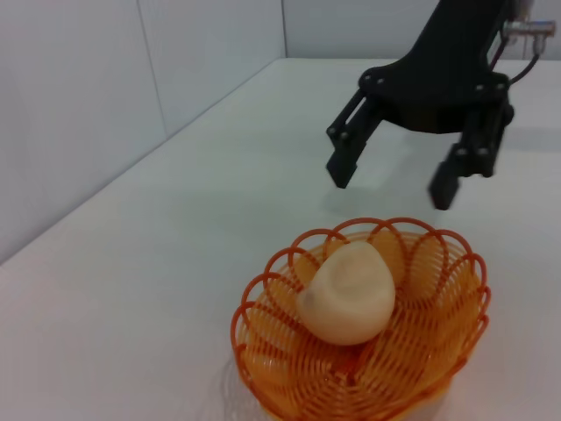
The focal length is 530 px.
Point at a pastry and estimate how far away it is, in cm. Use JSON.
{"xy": [348, 294], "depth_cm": 28.7}
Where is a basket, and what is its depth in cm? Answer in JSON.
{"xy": [264, 346], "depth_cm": 29.0}
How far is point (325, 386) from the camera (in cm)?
27.8
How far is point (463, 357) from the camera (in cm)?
25.7
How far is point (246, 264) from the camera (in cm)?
39.3
